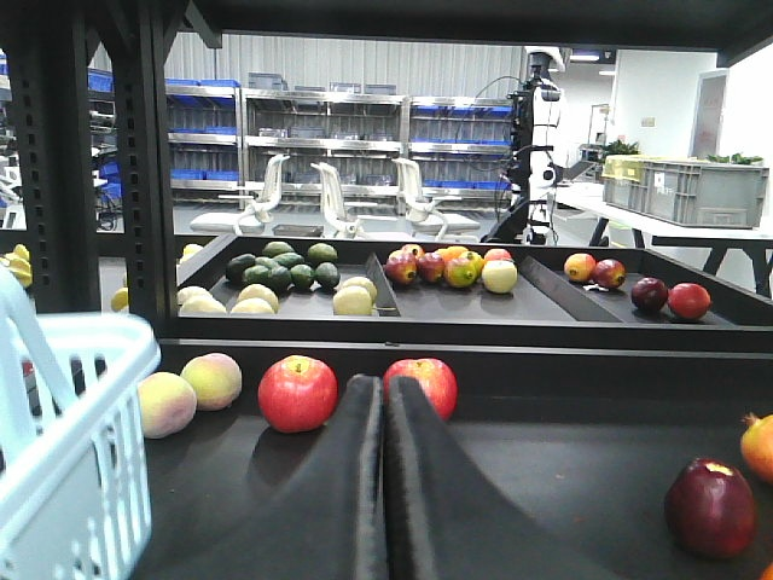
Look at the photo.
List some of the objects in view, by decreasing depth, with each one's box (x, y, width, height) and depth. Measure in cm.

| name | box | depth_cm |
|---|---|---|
| gray plastic crate | [641, 161, 127, 67] | 204.4 |
| red apple | [417, 253, 27, 30] | 143.9 |
| red apple | [591, 259, 36, 30] | 143.3 |
| red apple | [384, 253, 34, 32] | 139.7 |
| red apple | [630, 277, 39, 36] | 126.2 |
| red apple | [668, 283, 43, 37] | 120.3 |
| pale yellow fruit | [237, 284, 42, 28] | 109.9 |
| pale yellow fruit | [333, 285, 40, 30] | 108.6 |
| pale yellow fruit | [231, 297, 44, 17] | 101.3 |
| pale yellow fruit | [179, 295, 48, 19] | 99.6 |
| pale yellow fruit | [180, 353, 63, 58] | 77.3 |
| red apple | [257, 355, 81, 78] | 70.9 |
| pale yellow fruit | [138, 372, 59, 67] | 69.5 |
| red apple | [664, 458, 92, 100] | 52.1 |

